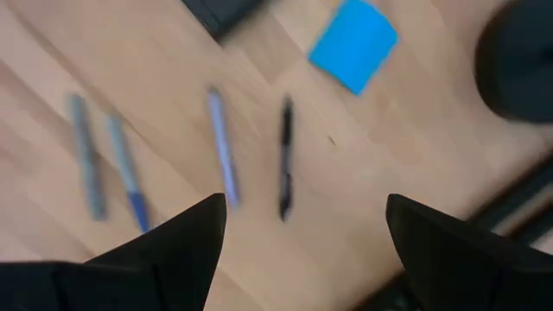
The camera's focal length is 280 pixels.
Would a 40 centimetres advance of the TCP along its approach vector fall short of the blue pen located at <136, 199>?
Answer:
Nope
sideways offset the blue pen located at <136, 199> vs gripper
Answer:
16.5 centimetres to the left
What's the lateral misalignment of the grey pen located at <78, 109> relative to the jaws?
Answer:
21.6 centimetres to the left
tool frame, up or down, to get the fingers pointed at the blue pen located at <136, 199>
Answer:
Down
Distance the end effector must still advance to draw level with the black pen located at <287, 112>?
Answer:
Roughly 20.2 centimetres
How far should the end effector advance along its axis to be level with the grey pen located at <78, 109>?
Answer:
Roughly 18.7 centimetres
